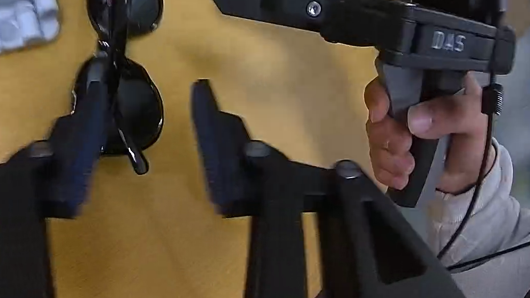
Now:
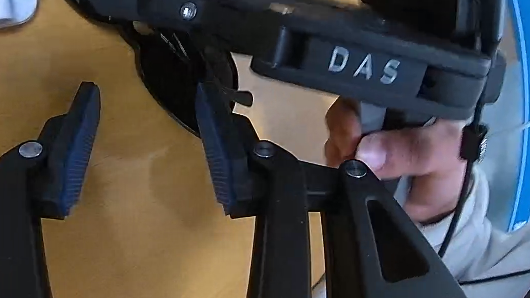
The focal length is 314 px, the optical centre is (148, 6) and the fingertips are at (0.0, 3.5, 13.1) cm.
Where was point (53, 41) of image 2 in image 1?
[76, 52]
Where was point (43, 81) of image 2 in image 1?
[69, 82]
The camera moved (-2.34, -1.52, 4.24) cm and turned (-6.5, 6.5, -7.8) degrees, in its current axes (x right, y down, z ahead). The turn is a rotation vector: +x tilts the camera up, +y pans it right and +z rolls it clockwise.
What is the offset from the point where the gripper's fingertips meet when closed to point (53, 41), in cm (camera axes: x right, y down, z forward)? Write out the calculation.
Match in image 1: (76, 52)
Lens distortion: small
Corrected for the turn = (76, 52) rotated by (6.5, -6.5, 7.8) degrees = (35, 4)
Disparity in y = 4 − 41 = -37 px
Pixels from centre = 4 − 6 = -2 px
Depth = (focal length × move down − pixels from centre × move ahead) / disparity = (314 × (-1.52) − (-2) × 4.24) / (-37) = (-477.28 − (-8.48)) / (-37) = -468.8 / (-37) = 12.7 cm
Right of the camera ≈ -4.0 cm
Down from the camera ≈ 1.5 cm
From the fingertips = (right, down, depth) − fingertips = (-4.0, 1.5, 12.7) − (0.0, 3.5, 13.1) = (-4.0, -2.0, -0.4) cm
Would the fingertips close on that exact spot? no
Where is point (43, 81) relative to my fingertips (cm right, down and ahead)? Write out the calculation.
Match in image 1: (69, 82)
Lens distortion: small
Corrected for the turn = (69, 82) rotated by (6.5, -6.5, 7.8) degrees = (24, 33)
Disparity in y = 33 − 81 = -48 px
Pixels from centre = 33 − 6 = 27 px
Depth = (focal length × move down − pixels from centre × move ahead) / disparity = (314 × (-1.52) − 27 × 4.24) / (-48) = (-477.28 − 114.48) / (-48) = -591.76 / (-48) = 12.3 cm
Right of the camera ≈ -4.4 cm
Down from the camera ≈ 3.1 cm
From the fingertips = (right, down, depth) − fingertips = (-4.4, 3.1, 12.3) − (0.0, 3.5, 13.1) = (-4.4, -0.4, -0.8) cm
Would the fingertips close on that exact spot? maybe
